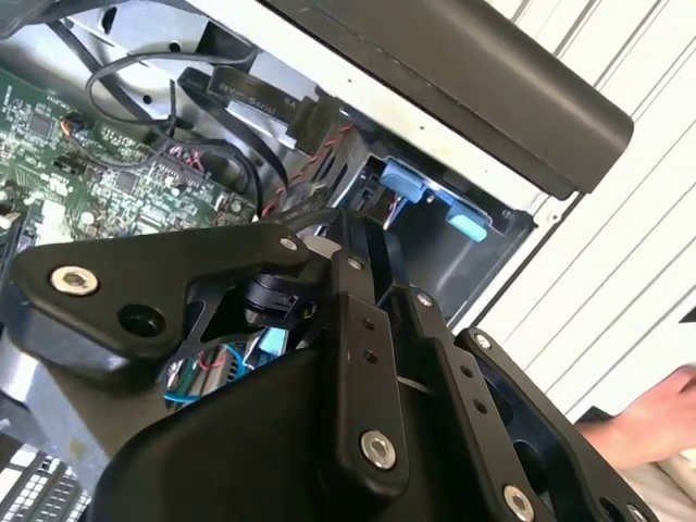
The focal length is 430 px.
<question>how far between the spot at pixel (233, 140) and the spot at pixel (624, 20)
[cm] Leave out the unit.</question>
<answer>27.0</answer>
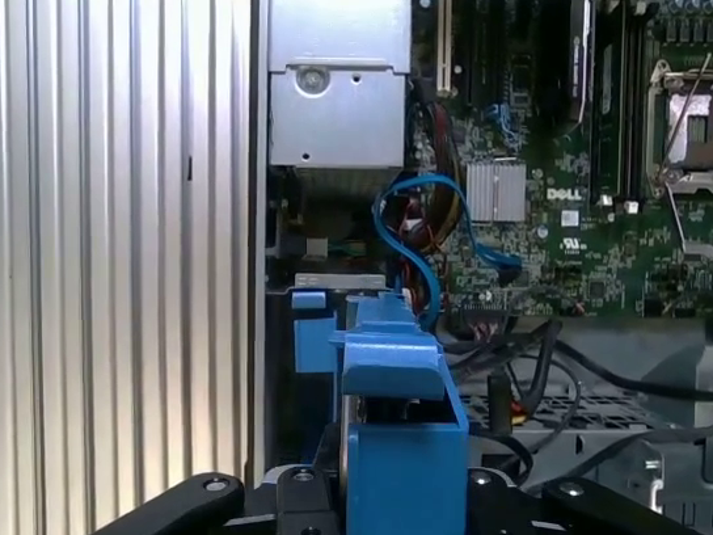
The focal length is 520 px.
<question>how far between the spot at pixel (126, 370) and the spot at pixel (418, 429)
[cm] Leave out the unit.</question>
<answer>35.2</answer>
